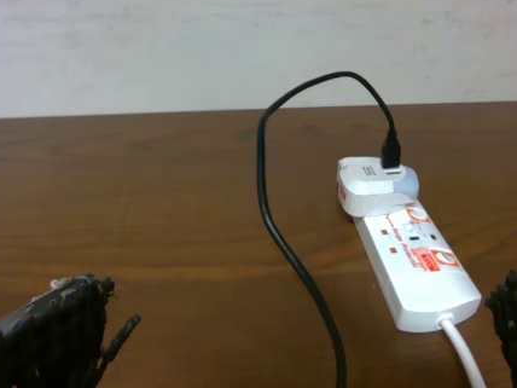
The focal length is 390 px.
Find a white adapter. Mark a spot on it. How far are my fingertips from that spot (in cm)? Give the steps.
Where the fingertips would meet: at (292, 312), depth ~ 9.5 cm
White adapter: at (433, 296), depth ~ 27.7 cm
Ahead = object depth - fingertip depth = 27.7 - 9.5 = 18.2 cm
Right of the fingertips ~ 9.9 cm
Down from the fingertips ~ 5.6 cm
Total distance = sqrt(ahead**2 + right**2 + down**2) = sqrt(18.2**2 + 9.9**2 + 5.6**2) = 21.5 cm
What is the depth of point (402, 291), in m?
0.280
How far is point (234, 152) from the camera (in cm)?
50.1
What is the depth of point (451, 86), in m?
0.646
